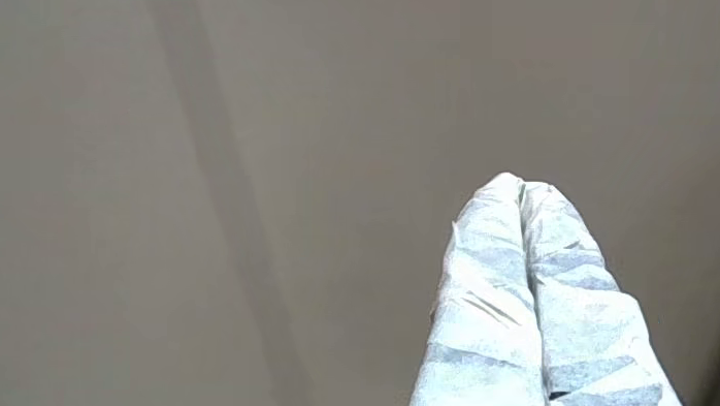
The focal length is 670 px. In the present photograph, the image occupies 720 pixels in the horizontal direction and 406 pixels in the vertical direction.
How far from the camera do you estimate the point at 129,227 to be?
1.761ft

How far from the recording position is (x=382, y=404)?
70.3 cm

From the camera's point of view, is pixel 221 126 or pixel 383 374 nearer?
pixel 221 126

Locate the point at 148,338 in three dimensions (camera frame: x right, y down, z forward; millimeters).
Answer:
(-182, 119, 613)

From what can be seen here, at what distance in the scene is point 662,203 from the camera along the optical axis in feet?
1.848

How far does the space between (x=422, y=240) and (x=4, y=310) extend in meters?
0.336

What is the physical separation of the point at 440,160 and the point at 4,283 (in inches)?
13.73

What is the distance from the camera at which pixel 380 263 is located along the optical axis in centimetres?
57.9

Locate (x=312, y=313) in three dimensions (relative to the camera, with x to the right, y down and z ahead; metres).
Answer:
(-0.041, 0.099, 0.610)

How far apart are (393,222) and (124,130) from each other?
20.7cm

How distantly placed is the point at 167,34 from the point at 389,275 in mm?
263

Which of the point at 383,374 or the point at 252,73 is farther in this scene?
the point at 383,374

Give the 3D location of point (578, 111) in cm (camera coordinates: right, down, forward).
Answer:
(16.7, -7.0, 49.8)

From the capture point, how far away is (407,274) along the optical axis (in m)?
0.591

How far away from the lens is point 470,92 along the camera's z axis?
483 mm

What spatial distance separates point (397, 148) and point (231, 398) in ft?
1.063

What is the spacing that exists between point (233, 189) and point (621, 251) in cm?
34.7

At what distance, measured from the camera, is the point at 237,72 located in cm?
46.2

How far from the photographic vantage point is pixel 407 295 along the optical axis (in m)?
0.607

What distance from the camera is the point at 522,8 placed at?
44.5 cm

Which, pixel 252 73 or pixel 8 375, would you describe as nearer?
pixel 252 73
